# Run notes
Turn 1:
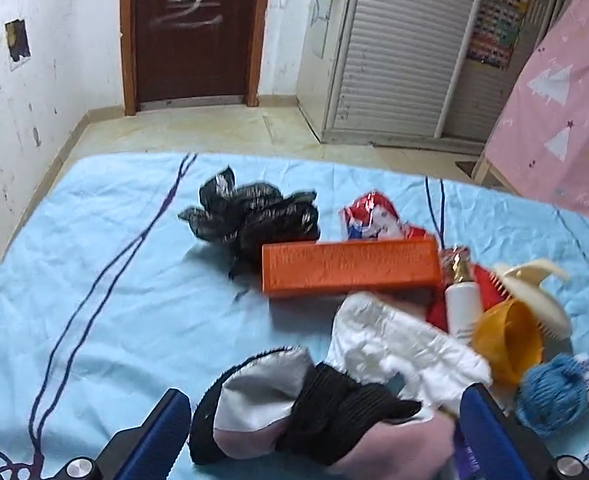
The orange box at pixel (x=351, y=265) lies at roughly 18 cm from the camera.
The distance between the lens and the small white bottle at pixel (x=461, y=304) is 17 cm.
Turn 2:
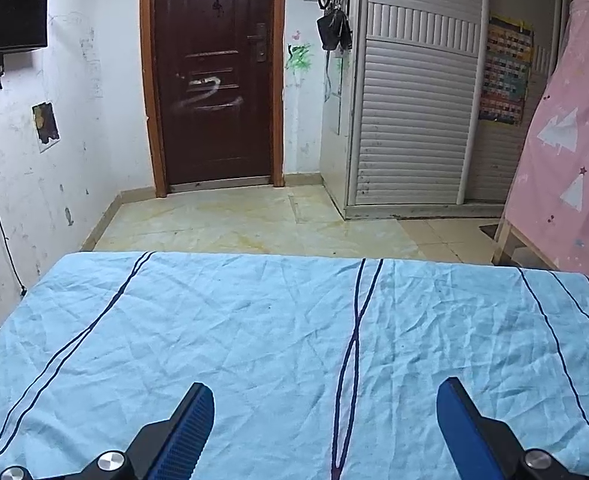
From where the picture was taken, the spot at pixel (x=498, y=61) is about 176 cm away.
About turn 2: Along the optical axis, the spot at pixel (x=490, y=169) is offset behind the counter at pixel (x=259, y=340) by 186 cm.
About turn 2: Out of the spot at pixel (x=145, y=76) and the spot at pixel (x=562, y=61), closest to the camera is the spot at pixel (x=562, y=61).
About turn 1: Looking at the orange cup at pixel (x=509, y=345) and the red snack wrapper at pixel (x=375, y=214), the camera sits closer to the orange cup.
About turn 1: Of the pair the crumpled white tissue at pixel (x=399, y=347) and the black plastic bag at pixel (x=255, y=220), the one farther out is the black plastic bag.
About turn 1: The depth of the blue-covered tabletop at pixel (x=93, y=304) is 18 cm.
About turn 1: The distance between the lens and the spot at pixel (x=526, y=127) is 135 cm.
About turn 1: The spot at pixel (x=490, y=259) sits 25 cm from the camera.
